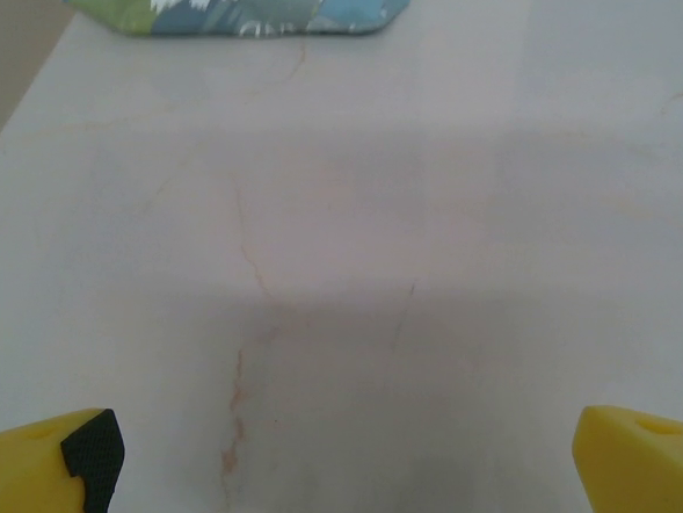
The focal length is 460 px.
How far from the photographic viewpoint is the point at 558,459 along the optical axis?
146 mm

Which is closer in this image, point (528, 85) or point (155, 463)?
point (155, 463)

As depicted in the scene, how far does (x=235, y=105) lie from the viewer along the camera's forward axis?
0.249 meters

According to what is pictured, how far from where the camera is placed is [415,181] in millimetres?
205

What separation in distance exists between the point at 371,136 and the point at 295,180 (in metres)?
0.043

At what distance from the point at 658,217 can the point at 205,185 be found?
0.651ft

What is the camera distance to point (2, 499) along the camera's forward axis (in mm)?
64

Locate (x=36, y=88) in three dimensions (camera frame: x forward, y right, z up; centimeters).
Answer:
(28.9, -19.6, 10.8)

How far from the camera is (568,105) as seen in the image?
0.690 ft

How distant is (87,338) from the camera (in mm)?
198

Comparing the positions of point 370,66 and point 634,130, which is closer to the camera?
point 634,130

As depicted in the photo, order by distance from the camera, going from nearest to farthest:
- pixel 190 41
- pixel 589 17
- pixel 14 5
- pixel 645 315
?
pixel 645 315, pixel 589 17, pixel 190 41, pixel 14 5

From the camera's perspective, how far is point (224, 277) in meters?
0.200

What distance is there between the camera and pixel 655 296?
0.164 m

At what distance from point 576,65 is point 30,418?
0.292 m

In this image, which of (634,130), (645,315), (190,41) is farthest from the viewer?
(190,41)

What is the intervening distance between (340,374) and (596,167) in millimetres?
137

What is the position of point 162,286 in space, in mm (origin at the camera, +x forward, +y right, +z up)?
(203, -80, -13)

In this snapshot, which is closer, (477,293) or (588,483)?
(588,483)

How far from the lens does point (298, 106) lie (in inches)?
9.47

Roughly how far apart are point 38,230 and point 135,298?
77mm

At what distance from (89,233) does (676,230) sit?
25.9cm

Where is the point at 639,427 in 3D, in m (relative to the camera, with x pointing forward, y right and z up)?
(0.078, 0.052, -0.030)
